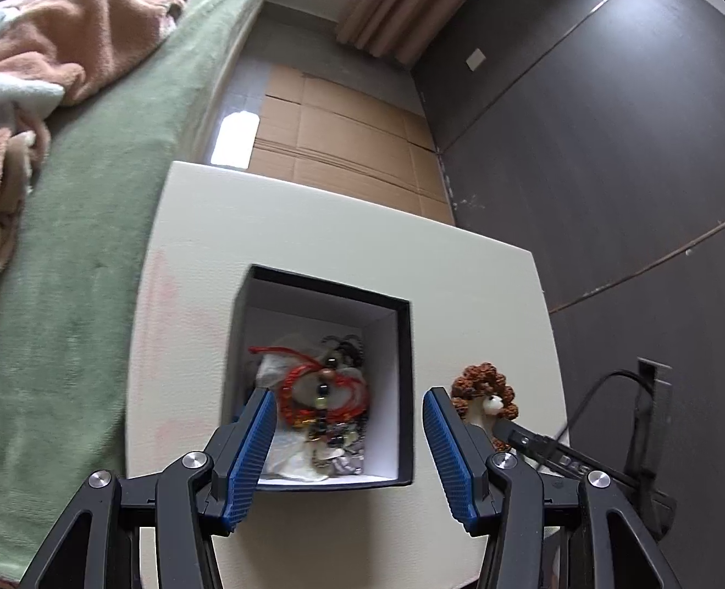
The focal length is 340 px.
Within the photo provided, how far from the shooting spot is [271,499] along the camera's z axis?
0.18m

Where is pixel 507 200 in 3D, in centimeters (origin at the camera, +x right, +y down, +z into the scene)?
(43.1, -28.1, 91.4)

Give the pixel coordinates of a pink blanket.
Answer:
(15, 68)

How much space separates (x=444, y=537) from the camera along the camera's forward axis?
220mm

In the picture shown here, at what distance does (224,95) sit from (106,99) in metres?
0.81

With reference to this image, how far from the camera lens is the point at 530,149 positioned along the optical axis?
0.84 m

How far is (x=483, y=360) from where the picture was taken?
31.3cm

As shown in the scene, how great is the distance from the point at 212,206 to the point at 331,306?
12.3 centimetres

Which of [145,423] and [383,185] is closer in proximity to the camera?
[145,423]

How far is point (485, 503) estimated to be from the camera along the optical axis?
0.221 feet

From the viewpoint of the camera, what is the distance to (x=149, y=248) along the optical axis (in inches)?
7.89

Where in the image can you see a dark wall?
[620, 145]

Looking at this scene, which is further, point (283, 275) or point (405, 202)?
point (405, 202)

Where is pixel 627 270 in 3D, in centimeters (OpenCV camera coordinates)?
(57.3, -5.9, 56.5)

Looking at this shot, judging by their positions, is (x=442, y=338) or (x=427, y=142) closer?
(x=442, y=338)

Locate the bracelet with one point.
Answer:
(482, 387)

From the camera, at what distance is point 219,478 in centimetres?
6.9

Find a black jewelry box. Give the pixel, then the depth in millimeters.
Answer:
(403, 365), 207 millimeters

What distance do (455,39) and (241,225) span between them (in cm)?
153.4

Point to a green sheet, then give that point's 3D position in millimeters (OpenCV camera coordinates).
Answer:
(70, 266), at (-197, -22, 166)

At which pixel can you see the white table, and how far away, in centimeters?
[334,233], 28.4 centimeters

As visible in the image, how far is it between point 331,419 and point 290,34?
1618 mm

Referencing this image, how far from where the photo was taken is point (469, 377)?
11.09 inches
